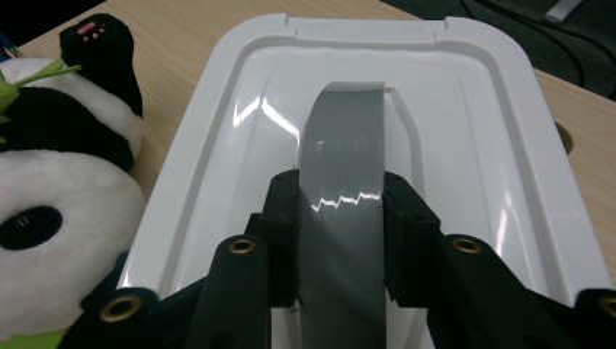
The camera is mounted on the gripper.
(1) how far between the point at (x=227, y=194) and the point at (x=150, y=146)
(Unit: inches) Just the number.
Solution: 7.0
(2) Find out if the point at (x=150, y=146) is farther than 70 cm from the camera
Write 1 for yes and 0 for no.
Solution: 0
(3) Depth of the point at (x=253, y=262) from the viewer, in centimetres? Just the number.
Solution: 6.6
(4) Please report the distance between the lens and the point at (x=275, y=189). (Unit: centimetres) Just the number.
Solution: 9.0
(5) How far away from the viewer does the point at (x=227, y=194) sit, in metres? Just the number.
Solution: 0.177
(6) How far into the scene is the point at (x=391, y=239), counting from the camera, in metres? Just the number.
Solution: 0.081
